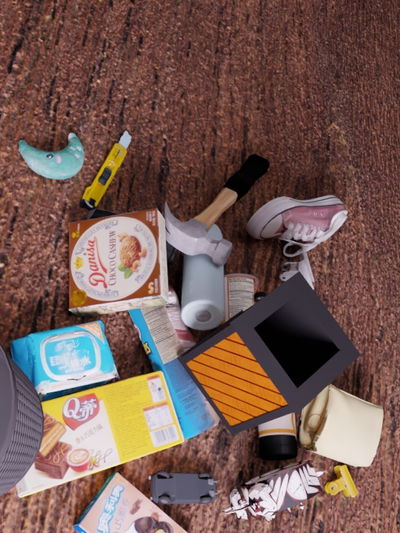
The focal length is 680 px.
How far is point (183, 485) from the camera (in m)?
0.96
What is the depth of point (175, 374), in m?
0.99
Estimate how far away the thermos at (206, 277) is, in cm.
107.8
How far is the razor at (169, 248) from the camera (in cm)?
109.0
